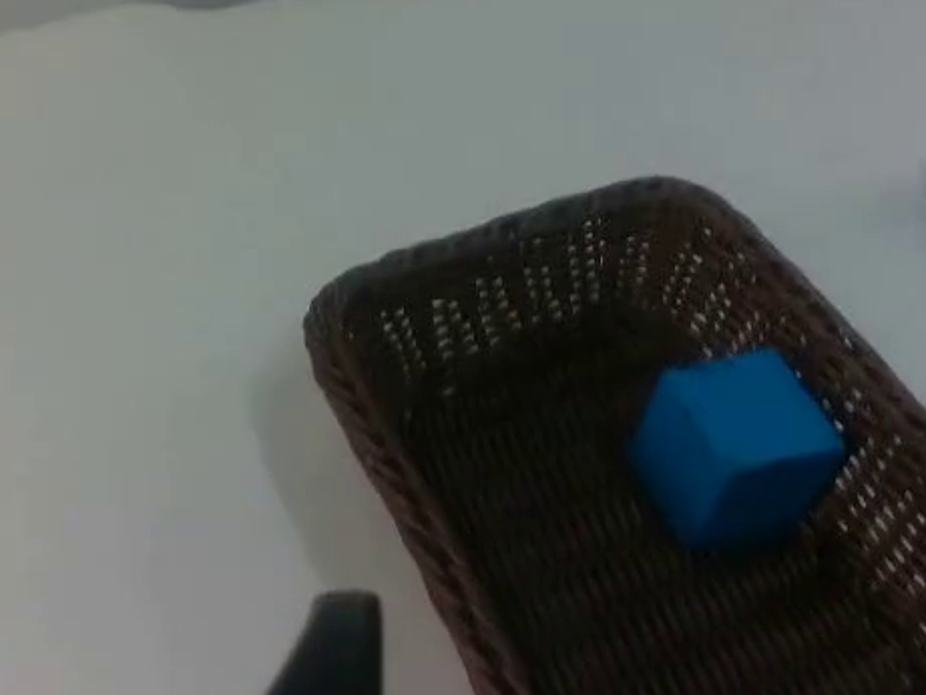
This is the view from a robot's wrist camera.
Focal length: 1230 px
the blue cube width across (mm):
72
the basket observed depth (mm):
428
